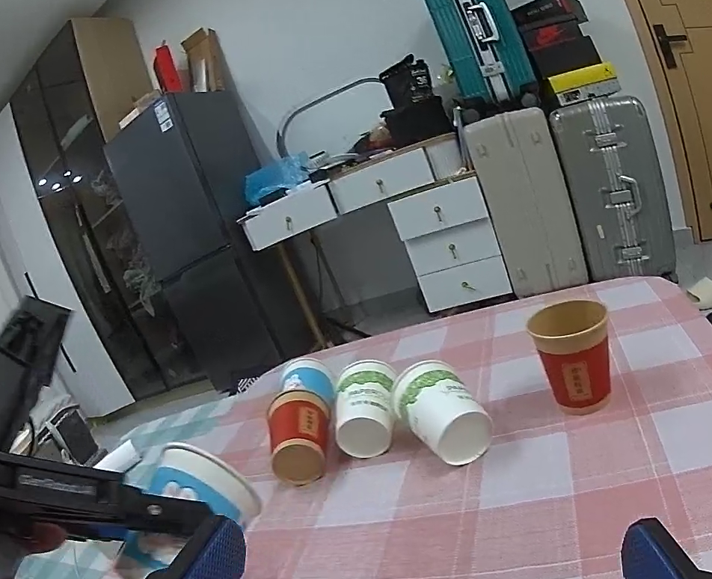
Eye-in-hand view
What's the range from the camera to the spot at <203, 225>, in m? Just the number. 2.34
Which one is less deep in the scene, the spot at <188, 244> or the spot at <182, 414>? spot at <182, 414>
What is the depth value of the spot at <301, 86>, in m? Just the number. 2.48
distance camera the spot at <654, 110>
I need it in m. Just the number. 2.09
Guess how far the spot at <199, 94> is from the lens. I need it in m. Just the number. 2.34
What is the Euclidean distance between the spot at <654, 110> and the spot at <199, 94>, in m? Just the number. 2.52
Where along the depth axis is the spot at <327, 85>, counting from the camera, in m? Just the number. 2.43
